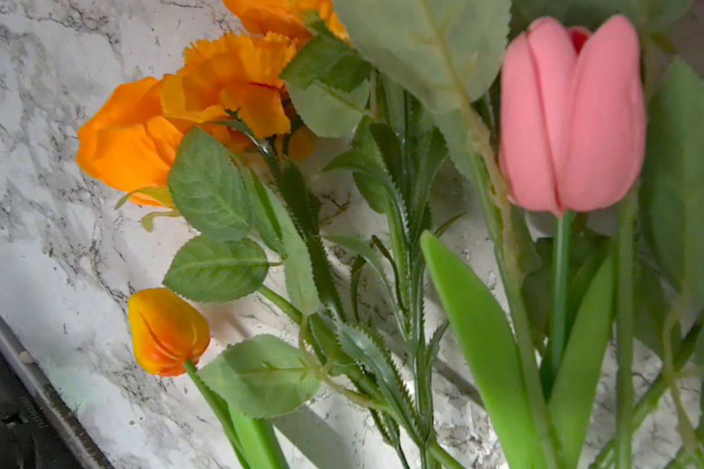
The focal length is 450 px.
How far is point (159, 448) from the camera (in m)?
0.279
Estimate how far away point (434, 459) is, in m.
0.176
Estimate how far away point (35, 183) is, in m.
0.336
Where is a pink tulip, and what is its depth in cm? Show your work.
Location: (572, 110)
Edge pixels: (501, 115), (644, 115)
Size in pixels = 644 − 501 = 143 px
Actual size ≈ 2.6 cm
Depth = focal length × actual size ÷ size in pixels = 450 × 2.6 ÷ 143 = 8.2 cm
